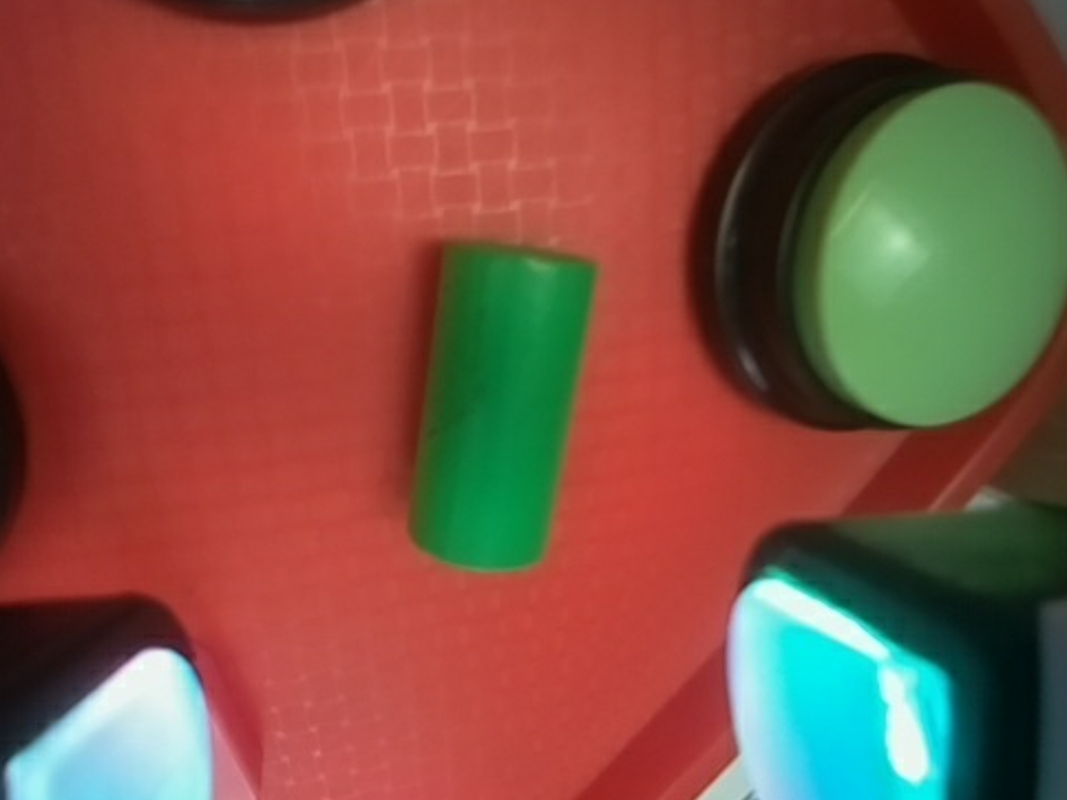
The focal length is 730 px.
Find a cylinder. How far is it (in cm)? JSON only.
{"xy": [500, 405], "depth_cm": 13.1}
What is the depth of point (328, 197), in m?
0.140
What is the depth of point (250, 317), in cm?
14.3
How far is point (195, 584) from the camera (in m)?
0.154
